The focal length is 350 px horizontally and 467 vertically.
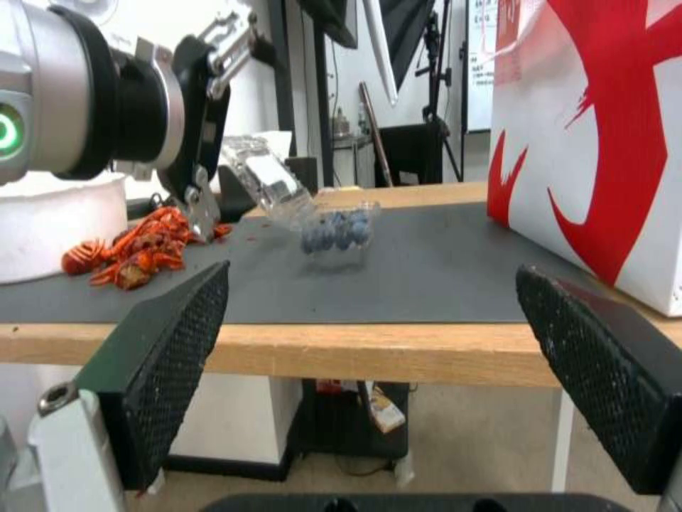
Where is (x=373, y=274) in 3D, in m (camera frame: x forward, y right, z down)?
(0.367, 0.035, 0.012)

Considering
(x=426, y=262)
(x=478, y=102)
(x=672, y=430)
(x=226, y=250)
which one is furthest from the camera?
(x=478, y=102)

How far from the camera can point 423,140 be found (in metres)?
2.622

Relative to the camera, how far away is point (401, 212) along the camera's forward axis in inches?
24.22

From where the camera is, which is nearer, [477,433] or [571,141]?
[571,141]

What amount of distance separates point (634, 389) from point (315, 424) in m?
1.320

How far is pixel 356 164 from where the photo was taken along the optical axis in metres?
2.037

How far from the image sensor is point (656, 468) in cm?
6.9

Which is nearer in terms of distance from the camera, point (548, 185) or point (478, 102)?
point (548, 185)

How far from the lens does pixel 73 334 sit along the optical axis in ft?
1.039

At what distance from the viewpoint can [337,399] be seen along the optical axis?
139.8cm

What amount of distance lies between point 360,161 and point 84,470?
2193 mm

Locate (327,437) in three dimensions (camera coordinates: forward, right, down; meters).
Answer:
(1.249, -0.049, 0.486)

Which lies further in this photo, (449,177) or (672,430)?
(449,177)

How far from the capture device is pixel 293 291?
34.9 centimetres

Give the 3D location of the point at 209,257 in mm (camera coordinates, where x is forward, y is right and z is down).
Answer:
(479, -183, -2)

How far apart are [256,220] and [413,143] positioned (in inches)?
88.25

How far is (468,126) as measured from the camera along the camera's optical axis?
2.555m

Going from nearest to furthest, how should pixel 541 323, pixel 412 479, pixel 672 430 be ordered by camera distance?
pixel 672 430 → pixel 541 323 → pixel 412 479

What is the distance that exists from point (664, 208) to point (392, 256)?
24.1cm

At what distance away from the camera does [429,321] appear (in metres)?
0.270

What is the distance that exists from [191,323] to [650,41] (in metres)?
0.311

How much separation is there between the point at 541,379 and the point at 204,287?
0.219 m
